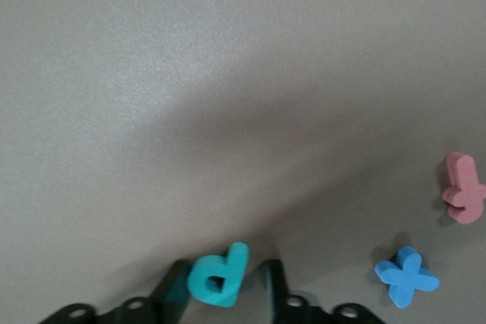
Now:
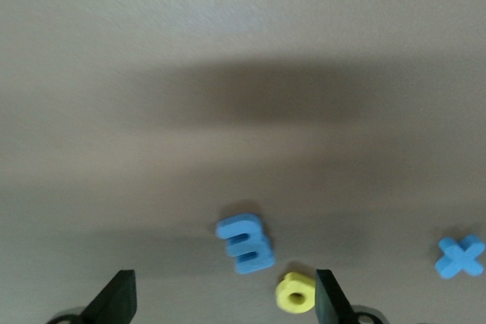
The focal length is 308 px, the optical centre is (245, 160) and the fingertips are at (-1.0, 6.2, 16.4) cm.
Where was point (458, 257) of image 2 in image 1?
[400, 279]
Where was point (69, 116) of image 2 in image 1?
out of view
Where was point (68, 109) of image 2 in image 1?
out of view
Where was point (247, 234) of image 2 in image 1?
out of view
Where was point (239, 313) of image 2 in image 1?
out of view
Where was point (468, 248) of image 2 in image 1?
[403, 265]
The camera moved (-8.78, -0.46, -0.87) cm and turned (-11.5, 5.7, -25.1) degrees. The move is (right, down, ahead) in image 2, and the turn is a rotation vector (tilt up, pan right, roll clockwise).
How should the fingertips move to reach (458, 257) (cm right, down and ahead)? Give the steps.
Same point in image 1: (400, 279)
Lens distortion: small
Corrected for the turn = (400, 279) rotated by (11.5, -5.7, 25.1) degrees = (310, 253)
Shift in x = 310 - 458 = -148 px
Pixels from centre = 310 - 245 = 65 px
Depth = (focal length * move right - pixels from centre * move ahead) / shift = (308 * (-8.78) - 65 * (-0.87)) / (-148) = (-2704.24 - (-56.55)) / (-148) = -2647.69 / (-148) = 17.9 cm
Right of the camera ≈ 12.6 cm
Down from the camera ≈ 5.7 cm
Offset = (right, down, depth) - fingertips = (12.6, 5.7, 17.9) - (-1.0, 6.2, 16.4) = (13.6, -0.5, 1.5) cm
Between the fingers? no
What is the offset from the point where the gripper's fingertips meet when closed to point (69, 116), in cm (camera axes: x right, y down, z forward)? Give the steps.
Same point in image 1: out of view, so can't triangulate
Estimated depth ≈ 15.5 cm
Right of the camera ≈ -9.0 cm
Down from the camera ≈ -2.3 cm
Offset = (right, down, depth) - fingertips = (-9.0, -2.3, 15.5) - (-1.0, 6.2, 16.4) = (-8.0, -8.5, -0.9) cm
Between the fingers? no
